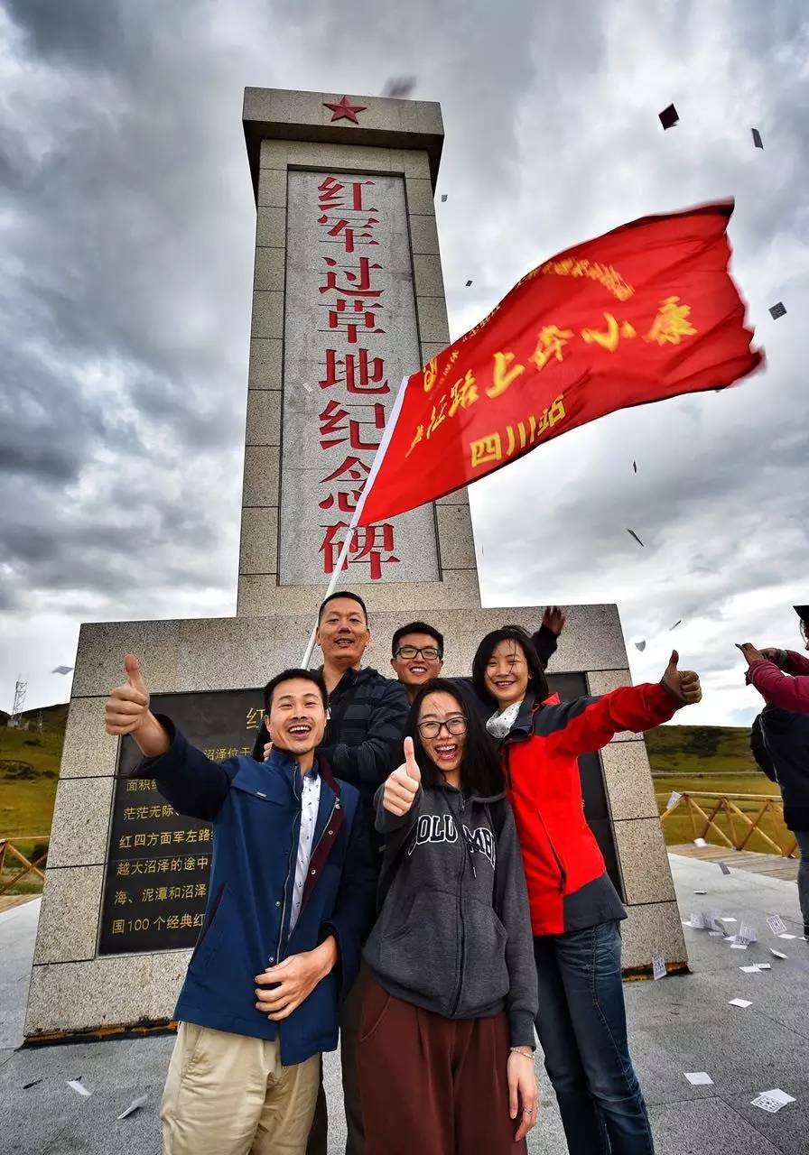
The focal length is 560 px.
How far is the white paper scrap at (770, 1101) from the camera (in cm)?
275.0
